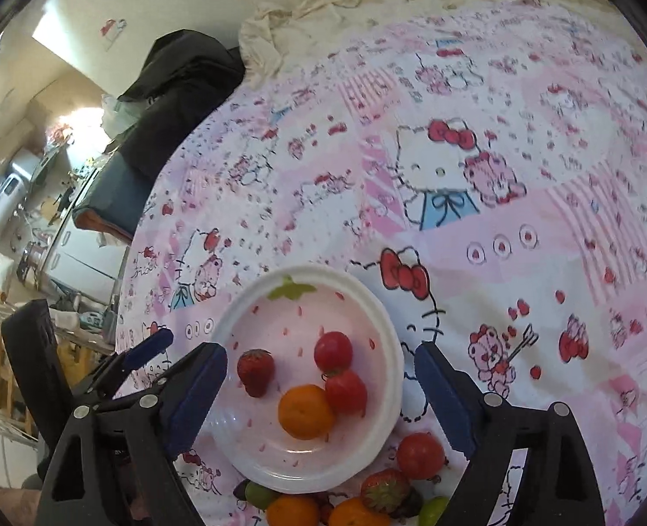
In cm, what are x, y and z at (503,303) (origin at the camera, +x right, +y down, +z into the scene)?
(12.0, 2.6, 14.8)

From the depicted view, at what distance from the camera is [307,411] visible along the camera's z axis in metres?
0.170

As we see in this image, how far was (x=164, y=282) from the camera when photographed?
0.350 m

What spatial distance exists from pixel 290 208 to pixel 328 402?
213 mm

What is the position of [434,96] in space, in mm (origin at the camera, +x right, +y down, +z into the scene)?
(134, -202, 258)

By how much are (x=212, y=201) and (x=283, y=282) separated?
0.772ft

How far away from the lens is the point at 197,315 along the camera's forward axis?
0.970 feet

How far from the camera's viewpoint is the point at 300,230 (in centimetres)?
27.6

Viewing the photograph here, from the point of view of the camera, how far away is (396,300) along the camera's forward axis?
0.647 ft

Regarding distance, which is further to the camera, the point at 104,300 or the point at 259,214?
the point at 104,300

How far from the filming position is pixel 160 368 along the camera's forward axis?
29.3cm

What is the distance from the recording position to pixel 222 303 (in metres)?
0.284

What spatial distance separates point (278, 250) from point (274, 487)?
0.744ft

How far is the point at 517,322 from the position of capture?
13.8 centimetres

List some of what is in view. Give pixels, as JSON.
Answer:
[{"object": "window glare", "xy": [77, 119]}]

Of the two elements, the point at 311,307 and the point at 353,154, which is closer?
the point at 311,307

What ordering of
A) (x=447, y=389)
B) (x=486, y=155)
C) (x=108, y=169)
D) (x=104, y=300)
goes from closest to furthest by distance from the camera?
1. (x=447, y=389)
2. (x=486, y=155)
3. (x=108, y=169)
4. (x=104, y=300)

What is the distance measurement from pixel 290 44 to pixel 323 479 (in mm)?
1240
